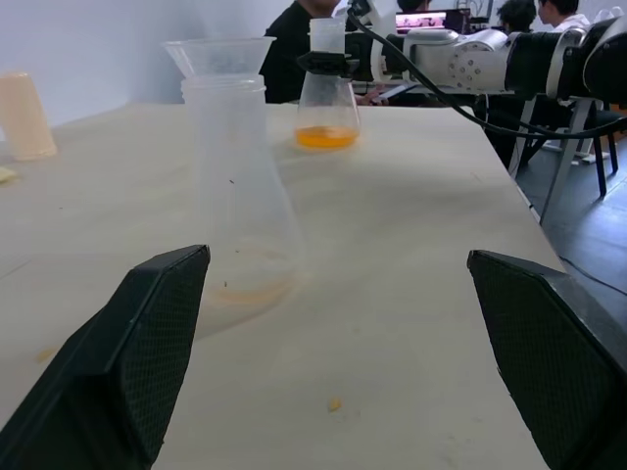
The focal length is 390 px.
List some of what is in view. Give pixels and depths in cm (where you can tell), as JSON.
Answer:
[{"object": "flask", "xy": [326, 104], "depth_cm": 47.5}, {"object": "bottle", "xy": [238, 197]}]

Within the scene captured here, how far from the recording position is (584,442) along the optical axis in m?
0.06

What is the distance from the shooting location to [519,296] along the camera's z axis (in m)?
0.08

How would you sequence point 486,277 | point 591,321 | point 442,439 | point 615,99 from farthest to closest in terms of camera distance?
point 615,99, point 442,439, point 486,277, point 591,321

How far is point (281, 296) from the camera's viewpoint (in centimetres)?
23.9

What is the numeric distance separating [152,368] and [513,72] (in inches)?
15.85

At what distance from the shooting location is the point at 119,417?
60mm

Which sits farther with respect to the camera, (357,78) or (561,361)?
(357,78)

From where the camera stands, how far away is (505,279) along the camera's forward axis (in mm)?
86

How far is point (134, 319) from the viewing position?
63 mm

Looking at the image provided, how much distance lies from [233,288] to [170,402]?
173 millimetres

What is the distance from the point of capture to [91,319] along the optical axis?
0.07 metres

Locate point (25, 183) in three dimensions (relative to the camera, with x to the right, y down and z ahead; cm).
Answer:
(-32.8, -6.0, 43.4)

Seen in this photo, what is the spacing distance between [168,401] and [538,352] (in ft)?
0.23

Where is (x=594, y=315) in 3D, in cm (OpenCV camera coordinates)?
(4.8, 1.4, 6.4)

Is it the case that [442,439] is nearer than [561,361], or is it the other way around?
[561,361]

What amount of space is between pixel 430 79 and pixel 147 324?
41.6 centimetres

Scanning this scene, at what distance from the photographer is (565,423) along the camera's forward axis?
0.213ft
